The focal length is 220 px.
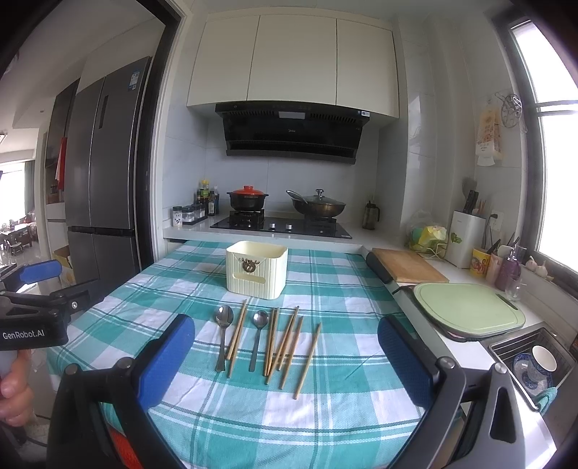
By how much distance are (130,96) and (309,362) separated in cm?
147.0

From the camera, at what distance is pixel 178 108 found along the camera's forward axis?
960 millimetres

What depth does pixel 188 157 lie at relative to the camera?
122.0 centimetres

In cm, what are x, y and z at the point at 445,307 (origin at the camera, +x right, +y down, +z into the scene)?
(40.9, 14.7, 44.6)

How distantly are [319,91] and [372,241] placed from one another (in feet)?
2.90

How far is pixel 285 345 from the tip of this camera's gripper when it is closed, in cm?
34.5

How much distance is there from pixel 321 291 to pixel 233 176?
1.18 m

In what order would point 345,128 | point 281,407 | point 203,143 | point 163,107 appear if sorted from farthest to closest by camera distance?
point 203,143 → point 345,128 → point 163,107 → point 281,407

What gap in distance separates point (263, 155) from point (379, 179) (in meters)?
0.82

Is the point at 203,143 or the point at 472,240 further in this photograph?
the point at 203,143

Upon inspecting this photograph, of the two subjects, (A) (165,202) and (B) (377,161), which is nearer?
(A) (165,202)

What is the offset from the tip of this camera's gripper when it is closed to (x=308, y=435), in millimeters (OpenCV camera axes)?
(32, 227, 103)

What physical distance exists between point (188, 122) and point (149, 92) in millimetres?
360

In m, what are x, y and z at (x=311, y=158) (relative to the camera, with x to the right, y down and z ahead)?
(0.175, -0.615, 1.410)

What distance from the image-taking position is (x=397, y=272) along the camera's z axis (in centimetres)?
64.9

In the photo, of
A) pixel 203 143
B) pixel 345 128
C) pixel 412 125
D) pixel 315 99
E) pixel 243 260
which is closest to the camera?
pixel 243 260

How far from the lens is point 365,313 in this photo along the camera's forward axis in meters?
0.56

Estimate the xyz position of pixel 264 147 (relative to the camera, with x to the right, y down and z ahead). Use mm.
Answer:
(-135, -682, 1361)

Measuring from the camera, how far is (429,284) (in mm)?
576

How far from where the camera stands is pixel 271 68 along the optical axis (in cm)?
95.5

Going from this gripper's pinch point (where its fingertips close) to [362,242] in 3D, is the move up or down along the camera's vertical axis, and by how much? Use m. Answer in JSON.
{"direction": "up", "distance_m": 0.074}

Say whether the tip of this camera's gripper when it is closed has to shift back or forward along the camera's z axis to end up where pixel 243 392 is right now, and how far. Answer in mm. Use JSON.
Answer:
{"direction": "forward", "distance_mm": 178}

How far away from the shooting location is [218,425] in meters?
0.23

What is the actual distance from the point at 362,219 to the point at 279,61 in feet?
4.00

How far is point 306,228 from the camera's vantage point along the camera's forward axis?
4.100 ft

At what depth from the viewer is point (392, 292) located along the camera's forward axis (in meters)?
0.64

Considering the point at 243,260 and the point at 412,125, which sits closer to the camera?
the point at 243,260
